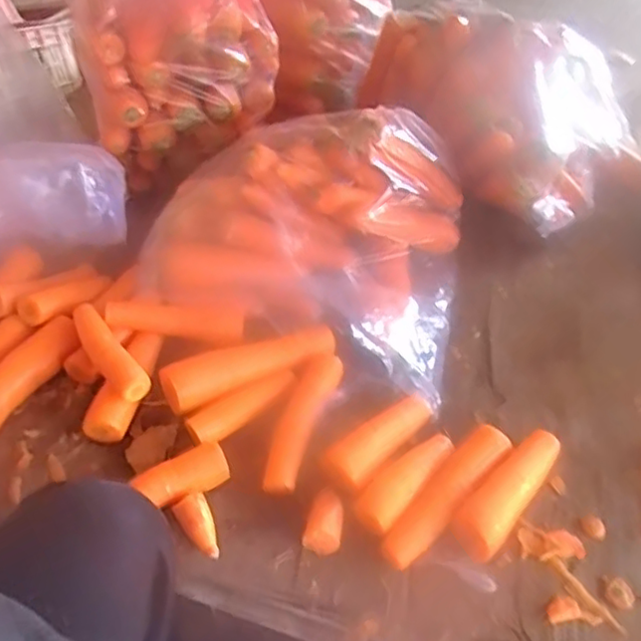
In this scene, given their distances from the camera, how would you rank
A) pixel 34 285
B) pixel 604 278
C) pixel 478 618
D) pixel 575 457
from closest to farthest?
pixel 478 618, pixel 575 457, pixel 34 285, pixel 604 278

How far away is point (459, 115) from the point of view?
0.960 m

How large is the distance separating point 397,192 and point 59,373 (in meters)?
0.426

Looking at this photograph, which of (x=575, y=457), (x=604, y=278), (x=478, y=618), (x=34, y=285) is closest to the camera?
(x=478, y=618)

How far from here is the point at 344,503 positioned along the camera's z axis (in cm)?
58.7

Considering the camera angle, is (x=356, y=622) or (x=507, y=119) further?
(x=507, y=119)

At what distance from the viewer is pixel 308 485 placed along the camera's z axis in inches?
23.89

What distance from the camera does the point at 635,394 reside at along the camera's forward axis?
69.9cm

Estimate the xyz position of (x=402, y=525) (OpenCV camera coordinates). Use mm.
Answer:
(72, 179, 570)

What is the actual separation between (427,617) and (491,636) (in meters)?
0.052

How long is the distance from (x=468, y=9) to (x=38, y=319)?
695mm

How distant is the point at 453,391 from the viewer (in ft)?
2.262

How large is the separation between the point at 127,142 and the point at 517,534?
0.694 meters

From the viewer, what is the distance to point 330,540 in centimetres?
57.4

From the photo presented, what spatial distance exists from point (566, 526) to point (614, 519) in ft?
0.149

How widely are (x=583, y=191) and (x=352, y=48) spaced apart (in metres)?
0.404

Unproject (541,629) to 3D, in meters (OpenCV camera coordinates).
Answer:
(0.178, 0.249, 0.524)

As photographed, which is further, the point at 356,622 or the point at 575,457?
the point at 575,457

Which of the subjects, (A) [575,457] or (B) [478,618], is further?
(A) [575,457]

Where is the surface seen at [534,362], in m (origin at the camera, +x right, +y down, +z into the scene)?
(0.242, 0.048, 0.734)

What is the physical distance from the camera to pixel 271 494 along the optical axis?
60.5 cm

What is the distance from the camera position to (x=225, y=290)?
74.2 centimetres

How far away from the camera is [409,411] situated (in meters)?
0.653
